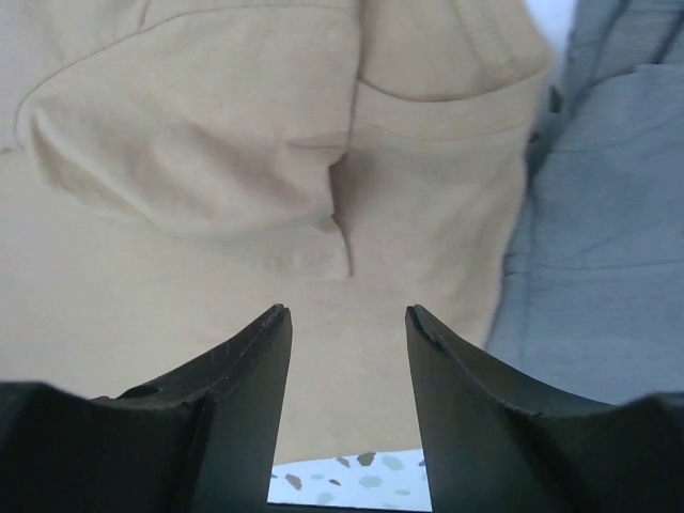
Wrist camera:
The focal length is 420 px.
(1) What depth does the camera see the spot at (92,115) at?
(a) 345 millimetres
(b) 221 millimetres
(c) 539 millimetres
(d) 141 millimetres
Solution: (b)
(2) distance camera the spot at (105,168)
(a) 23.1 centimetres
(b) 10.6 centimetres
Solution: (a)
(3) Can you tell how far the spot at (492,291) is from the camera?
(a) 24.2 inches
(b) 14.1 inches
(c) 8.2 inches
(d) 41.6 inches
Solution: (c)
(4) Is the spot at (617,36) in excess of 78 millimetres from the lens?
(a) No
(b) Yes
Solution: (b)
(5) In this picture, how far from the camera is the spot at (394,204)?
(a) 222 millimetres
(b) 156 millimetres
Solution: (a)
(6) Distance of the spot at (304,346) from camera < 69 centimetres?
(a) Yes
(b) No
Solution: (a)
